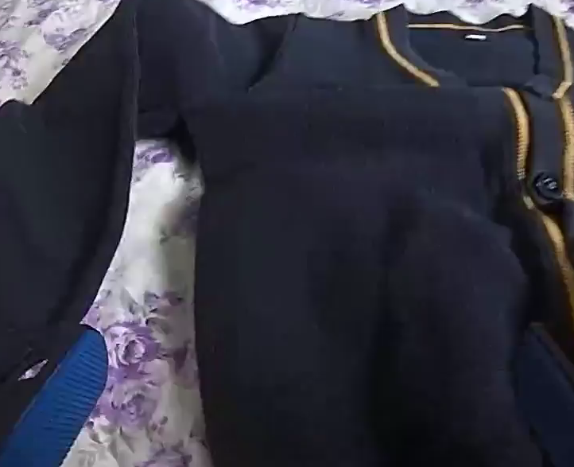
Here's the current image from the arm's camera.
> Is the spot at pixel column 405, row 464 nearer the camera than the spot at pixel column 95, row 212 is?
Yes
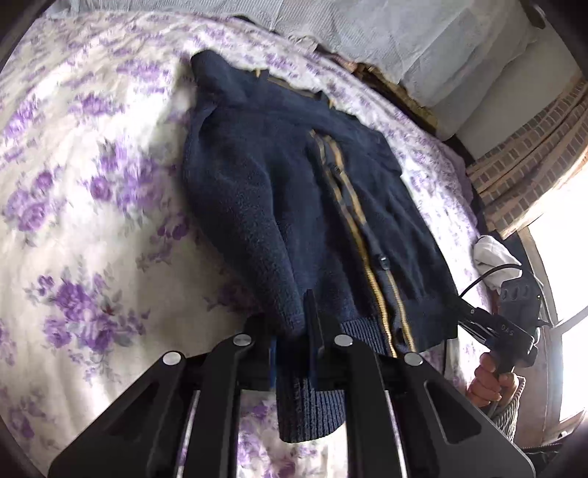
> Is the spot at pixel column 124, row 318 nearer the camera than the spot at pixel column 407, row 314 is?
Yes
